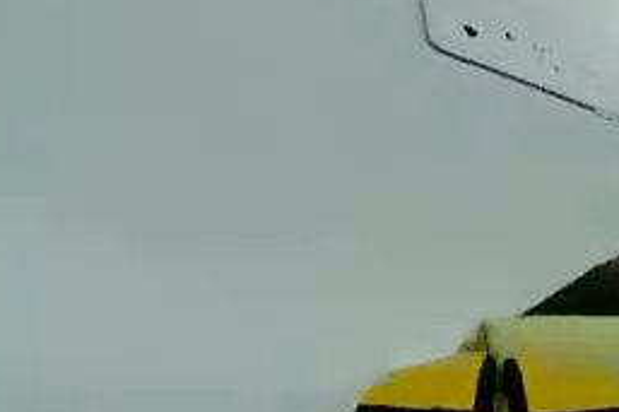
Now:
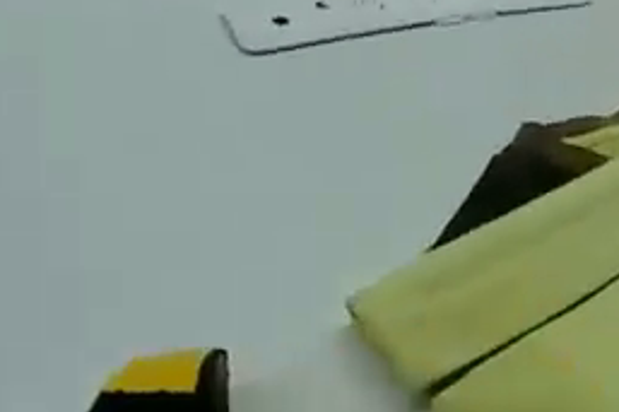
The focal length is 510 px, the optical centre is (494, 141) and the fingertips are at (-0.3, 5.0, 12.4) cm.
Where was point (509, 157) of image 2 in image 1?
[611, 270]
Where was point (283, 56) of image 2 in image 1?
[458, 66]
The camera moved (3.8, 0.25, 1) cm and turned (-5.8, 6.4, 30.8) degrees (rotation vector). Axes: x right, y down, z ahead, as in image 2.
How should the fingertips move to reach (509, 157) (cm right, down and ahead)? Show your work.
Same point in image 1: (611, 270)
Lens distortion: too large to triangulate
Estimated depth ~ 22.1 cm
Right of the camera = (x - centre x) * depth / focal length = (509 - 494) * 22.1 / 510 = 0.7 cm
Down from the camera = (y - centre y) * depth / focal length = (157 - 141) * 22.1 / 510 = 0.7 cm
From the fingertips = (right, down, depth) - fingertips = (0.7, 0.7, 22.1) - (-0.3, 5.0, 12.4) = (1.0, -4.3, 9.7) cm
Between the fingers? no
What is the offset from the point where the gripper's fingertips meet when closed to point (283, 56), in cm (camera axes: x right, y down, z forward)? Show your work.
Same point in image 1: (458, 66)
Lens distortion: too large to triangulate
Estimated depth ~ 25.3 cm
Right of the camera ~ -11.3 cm
Down from the camera ~ -4.5 cm
From the fingertips = (right, down, depth) - fingertips = (-11.3, -4.5, 25.3) - (-0.3, 5.0, 12.4) = (-11.0, -9.5, 12.9) cm
Between the fingers? no
